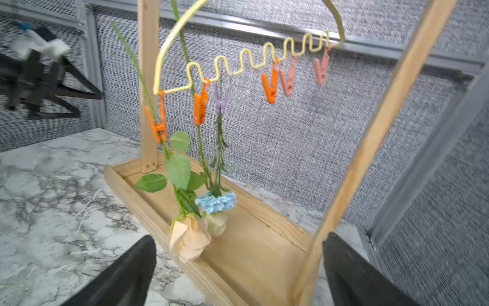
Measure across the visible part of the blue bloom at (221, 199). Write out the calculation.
True size ~ 7.3 cm
Edge pixels: (197, 205), (236, 197)
Size in the image = sqrt((236 - 197)**2 + (205 - 197)**2) = 40 px
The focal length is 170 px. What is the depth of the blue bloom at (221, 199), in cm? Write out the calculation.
Depth = focal length * true size / size in the image = 170 * 7.3 / 40 = 31.0 cm
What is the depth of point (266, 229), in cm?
47.2
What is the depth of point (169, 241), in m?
0.358
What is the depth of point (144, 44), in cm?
42.9
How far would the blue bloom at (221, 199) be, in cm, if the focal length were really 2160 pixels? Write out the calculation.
Depth = focal length * true size / size in the image = 2160 * 7.3 / 40 = 394.2 cm
